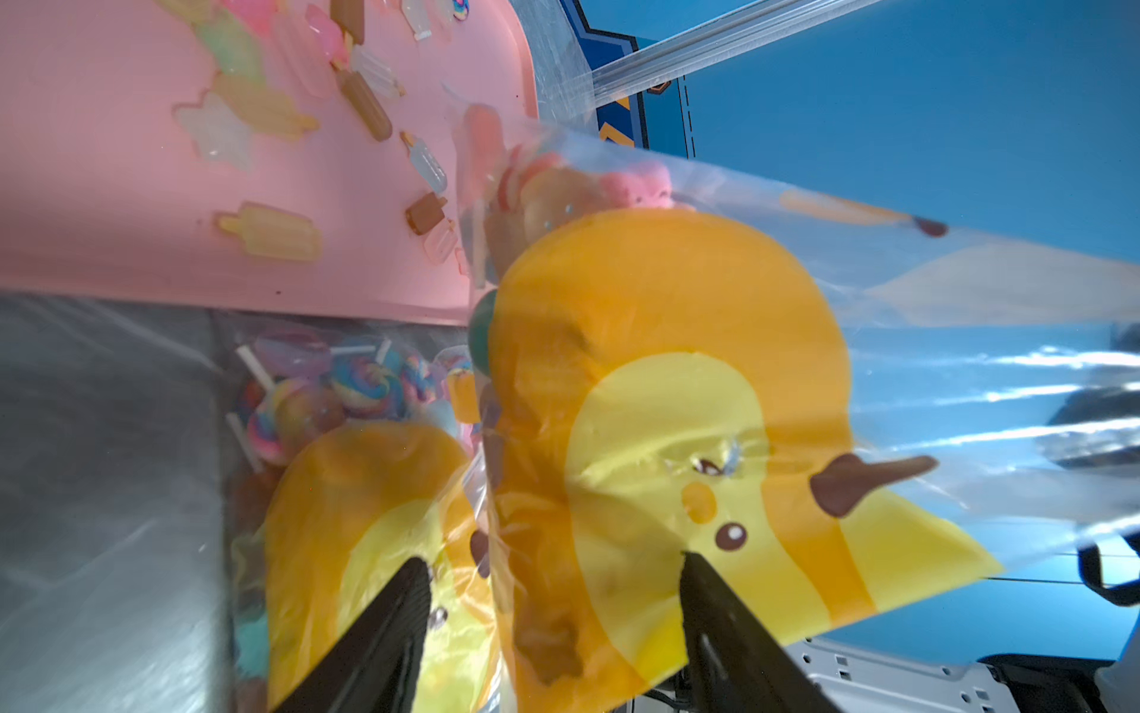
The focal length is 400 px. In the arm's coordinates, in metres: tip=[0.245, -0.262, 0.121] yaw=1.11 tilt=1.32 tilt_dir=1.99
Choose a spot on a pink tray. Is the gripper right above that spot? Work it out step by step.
Pink tray: pixel (113, 199)
Where the gripper would land: (354, 565)
Offset right in the picture ≈ -0.064 m
Offset up in the picture ≈ 0.086 m
Picture right, in the arm's axes = (cos(yaw), sin(yaw)) = (cos(1.11), sin(1.11)) = (0.445, 0.896)
Picture up, in the arm's axes = (-sin(yaw), cos(yaw)) = (-0.896, 0.445)
Move = offset right × picture right + offset up × picture up = -0.064 × (0.445, 0.896) + 0.086 × (-0.896, 0.445) = (-0.106, -0.019) m
Target = tip + move = (0.245, -0.262) + (-0.106, -0.019) = (0.139, -0.281) m
Length of the move = √((-0.106)² + (-0.019)²) = 0.108 m
Lined up (within 0.02 m)? 0.108 ≥ 0.02, so no
